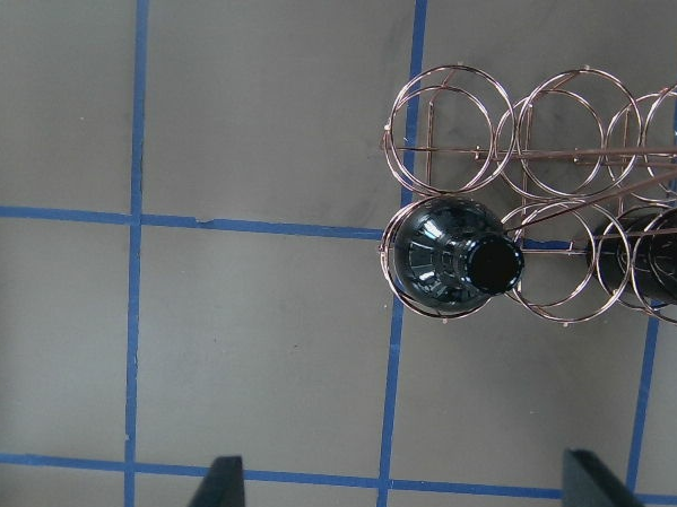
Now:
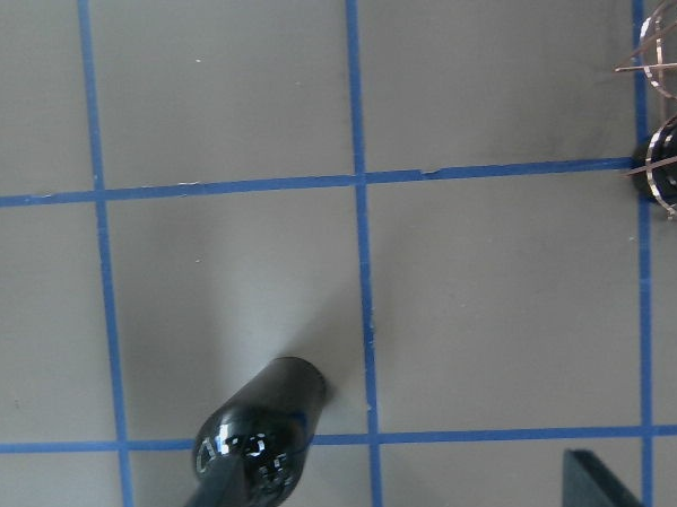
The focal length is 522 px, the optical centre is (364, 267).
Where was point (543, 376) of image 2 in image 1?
[294, 424]
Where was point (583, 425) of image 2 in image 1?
[327, 473]
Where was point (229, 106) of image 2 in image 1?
[12, 132]
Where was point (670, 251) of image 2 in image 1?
[420, 322]
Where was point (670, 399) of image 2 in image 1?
[409, 457]
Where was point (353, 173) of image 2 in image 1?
[129, 212]
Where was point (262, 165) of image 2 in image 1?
[40, 194]
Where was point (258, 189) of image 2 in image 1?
[34, 216]
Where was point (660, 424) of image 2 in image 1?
[396, 478]
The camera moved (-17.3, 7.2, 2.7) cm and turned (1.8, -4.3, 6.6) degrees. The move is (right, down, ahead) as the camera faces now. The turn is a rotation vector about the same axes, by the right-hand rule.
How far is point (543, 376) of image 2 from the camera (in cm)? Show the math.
Match in image 1: (294, 424)
Lens distortion: small
Corrected for the turn = (294, 424) rotated by (-1.8, 4.3, -6.6) degrees = (352, 446)
Disparity in x = 352 − 543 = -191 px
Pixels from centre = 352 − 364 = -12 px
Depth = (focal length × move right − pixels from centre × move ahead) ÷ disparity = (522 × (-17.3) − (-12) × 2.7) ÷ (-191) = (-9030.6 − (-32.4)) ÷ (-191) = -8998.2 ÷ (-191) = 47.1 cm
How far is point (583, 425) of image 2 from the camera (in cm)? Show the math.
Match in image 1: (327, 473)
Lens distortion: small
Corrected for the turn = (327, 473) rotated by (-1.8, 4.3, -6.6) degrees = (391, 493)
Disparity in x = 391 − 583 = -192 px
Pixels from centre = 391 − 364 = 27 px
Depth = (focal length × move right − pixels from centre × move ahead) ÷ disparity = (522 × (-17.3) − 27 × 2.7) ÷ (-192) = (-9030.6 − 72.9) ÷ (-192) = -9103.5 ÷ (-192) = 47.4 cm
